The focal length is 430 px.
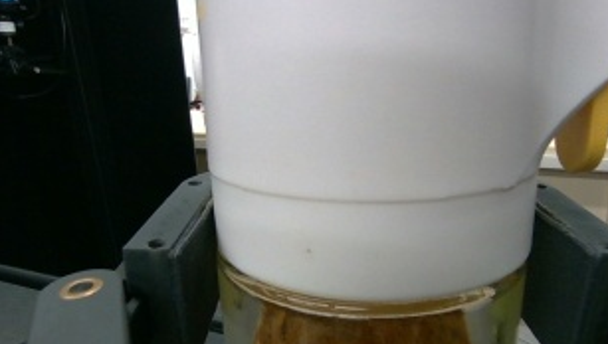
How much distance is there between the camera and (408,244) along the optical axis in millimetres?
62

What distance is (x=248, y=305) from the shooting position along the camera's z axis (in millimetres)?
75

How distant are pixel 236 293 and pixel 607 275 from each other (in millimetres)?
63

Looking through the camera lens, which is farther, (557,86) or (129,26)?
(129,26)

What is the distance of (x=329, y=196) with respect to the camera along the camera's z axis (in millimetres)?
62

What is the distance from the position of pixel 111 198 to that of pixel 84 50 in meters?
0.413

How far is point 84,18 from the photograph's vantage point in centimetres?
112.1

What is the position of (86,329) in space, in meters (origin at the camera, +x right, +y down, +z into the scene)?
(-0.031, 0.023, 0.063)

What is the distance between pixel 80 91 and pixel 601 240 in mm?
1257

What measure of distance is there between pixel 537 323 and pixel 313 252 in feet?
0.170

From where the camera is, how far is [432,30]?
0.054 m

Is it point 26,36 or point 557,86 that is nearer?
point 557,86

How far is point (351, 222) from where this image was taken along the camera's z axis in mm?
62

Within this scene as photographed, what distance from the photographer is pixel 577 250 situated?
0.073 metres

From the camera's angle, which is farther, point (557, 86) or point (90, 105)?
point (90, 105)

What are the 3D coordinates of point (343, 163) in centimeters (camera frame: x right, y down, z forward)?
(0.6, -0.1, 6.0)

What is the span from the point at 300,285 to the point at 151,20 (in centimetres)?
142.6

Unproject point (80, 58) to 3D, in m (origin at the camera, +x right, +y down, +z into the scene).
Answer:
(-0.573, -0.293, 1.122)

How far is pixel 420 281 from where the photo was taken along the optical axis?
6.4 centimetres

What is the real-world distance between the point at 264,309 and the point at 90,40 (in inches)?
49.62

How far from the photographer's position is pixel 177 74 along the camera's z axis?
144.6 centimetres
